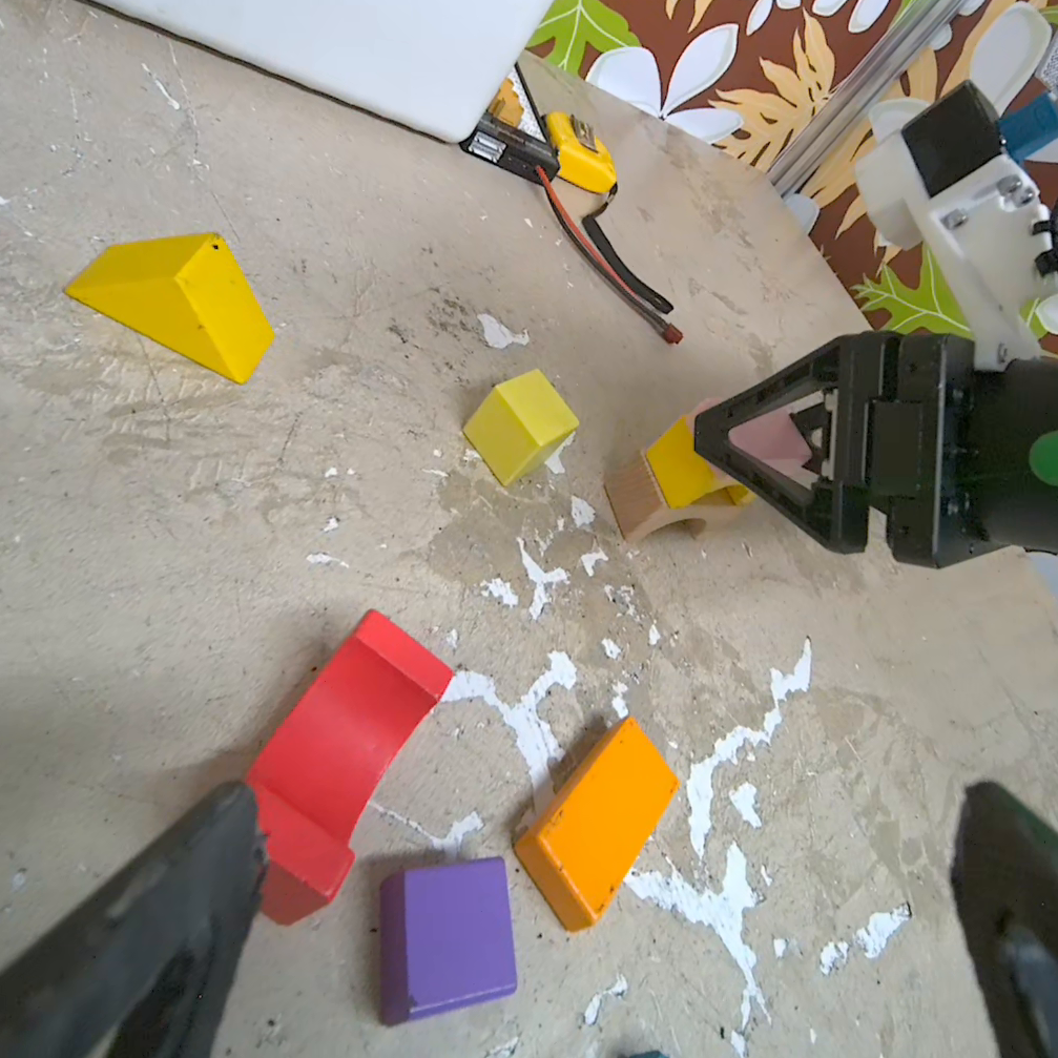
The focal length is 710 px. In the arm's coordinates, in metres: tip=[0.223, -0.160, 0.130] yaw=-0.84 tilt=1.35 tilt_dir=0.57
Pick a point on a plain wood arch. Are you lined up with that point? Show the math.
Plain wood arch: pixel (641, 497)
Spot straight below the gripper: (279, 1015)
Gap right in the picture ≈ 0.094 m
Gap up in the picture ≈ 0.179 m
Picture right, in the arm's axes = (cos(yaw), sin(yaw)) = (cos(-0.84), sin(-0.84)) = (0.667, -0.745)
Picture up, in the arm's axes = (-sin(yaw), cos(yaw)) = (0.745, 0.667)
Move = gap right × picture right + gap up × picture up = 0.094 × (0.667, -0.745) + 0.179 × (0.745, 0.667) = (0.196, 0.049) m
New position = tip + move = (0.223, -0.160) + (0.196, 0.049) = (0.419, -0.111) m
Distance to move = √(0.196² + 0.049²) = 0.202 m
Lined up (within 0.02 m)? 0.202 ≥ 0.02, so no
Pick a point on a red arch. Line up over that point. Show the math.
Red arch: pixel (345, 753)
Spot straight below the gripper: (279, 1015)
Gap right in the picture ≈ -0.003 m
Gap up in the picture ≈ 0.050 m
Picture right, in the arm's axes = (cos(yaw), sin(yaw)) = (cos(-0.84), sin(-0.84)) = (0.667, -0.745)
Picture up, in the arm's axes = (-sin(yaw), cos(yaw)) = (0.745, 0.667)
Move = gap right × picture right + gap up × picture up = -0.003 × (0.667, -0.745) + 0.050 × (0.745, 0.667) = (0.035, 0.036) m
New position = tip + move = (0.223, -0.160) + (0.035, 0.036) = (0.258, -0.124) m
Distance to move = √(0.035² + 0.036²) = 0.050 m
Already lined up (within 0.02 m)? 0.050 ≥ 0.02, so no
